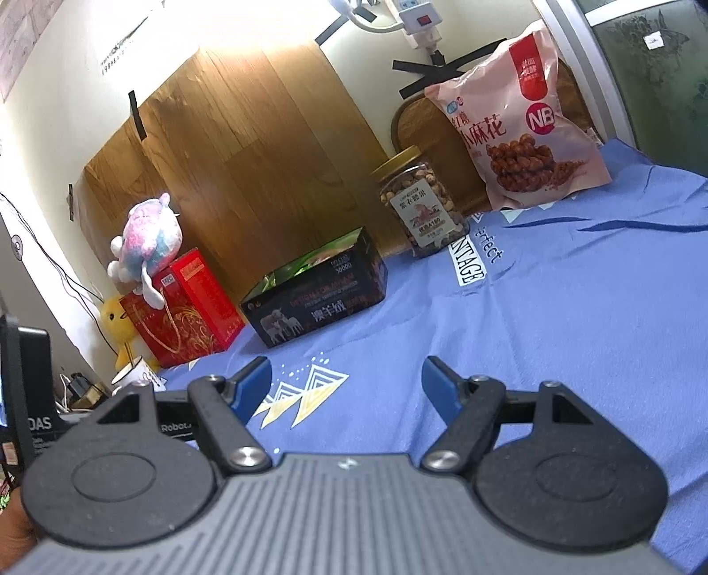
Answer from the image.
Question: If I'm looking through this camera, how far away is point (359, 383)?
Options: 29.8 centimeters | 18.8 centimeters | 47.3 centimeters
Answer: 29.8 centimeters

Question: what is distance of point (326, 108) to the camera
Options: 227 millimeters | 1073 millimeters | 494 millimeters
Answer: 494 millimeters

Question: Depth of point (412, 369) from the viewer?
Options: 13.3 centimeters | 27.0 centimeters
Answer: 27.0 centimeters

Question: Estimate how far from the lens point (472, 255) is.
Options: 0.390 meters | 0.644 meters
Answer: 0.390 meters

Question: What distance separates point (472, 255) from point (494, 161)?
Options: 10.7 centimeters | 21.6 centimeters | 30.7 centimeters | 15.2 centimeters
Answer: 15.2 centimeters

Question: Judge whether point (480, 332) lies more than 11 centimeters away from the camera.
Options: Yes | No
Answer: Yes

